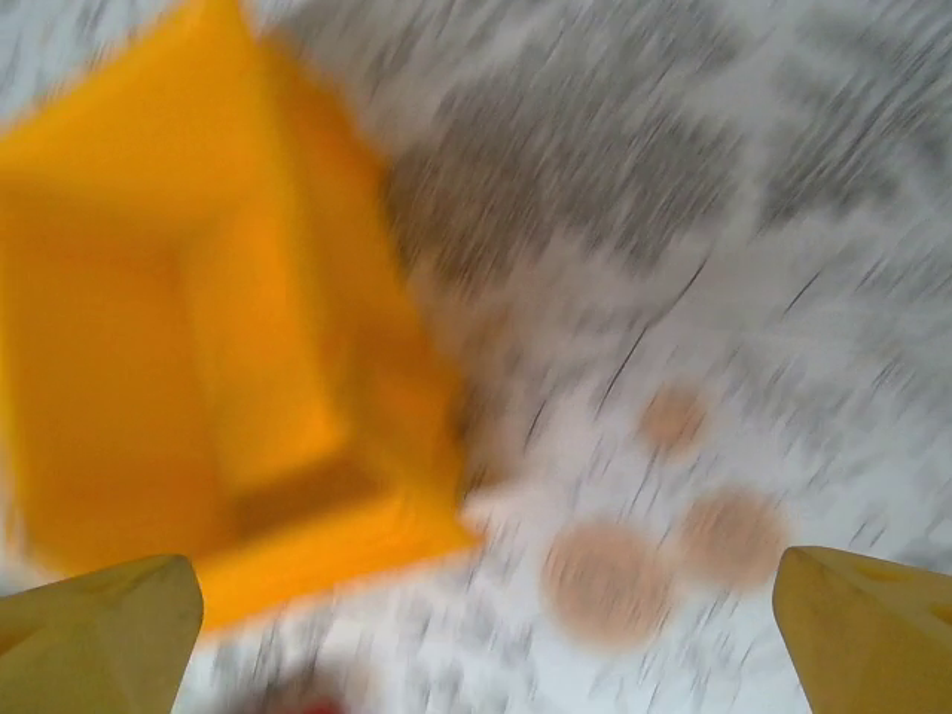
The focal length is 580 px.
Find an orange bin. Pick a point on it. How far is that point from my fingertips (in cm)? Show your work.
Where the fingertips would meet: at (487, 577), depth: about 9.3 cm
Orange bin: at (229, 390), depth: about 23.7 cm
Ahead = object depth - fingertip depth = 23.7 - 9.3 = 14.4 cm
Right of the fingertips: about -10.4 cm
Down from the fingertips: about -2.2 cm
Total distance = sqrt(ahead^2 + right^2 + down^2) = sqrt(14.4^2 + (-10.4)^2 + (-2.2)^2) = 17.9 cm
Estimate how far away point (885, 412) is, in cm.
16.0
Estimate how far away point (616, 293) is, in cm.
19.2
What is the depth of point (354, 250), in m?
0.181
